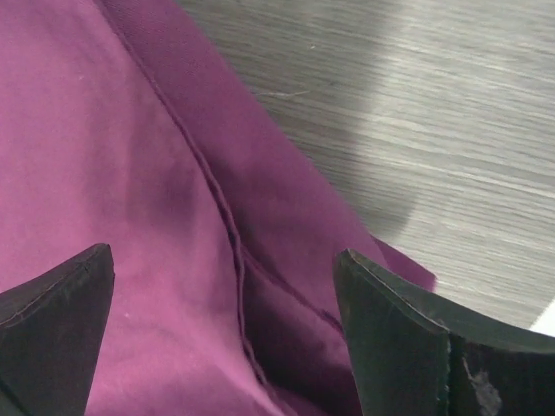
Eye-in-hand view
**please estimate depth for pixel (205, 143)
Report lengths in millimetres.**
Roughly 199 millimetres.

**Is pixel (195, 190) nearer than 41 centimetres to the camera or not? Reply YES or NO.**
YES

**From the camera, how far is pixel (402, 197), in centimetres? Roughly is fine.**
I'd say 24 centimetres.

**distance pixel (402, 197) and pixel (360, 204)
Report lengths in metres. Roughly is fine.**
About 0.02 metres.

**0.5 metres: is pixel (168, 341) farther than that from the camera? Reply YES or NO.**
NO

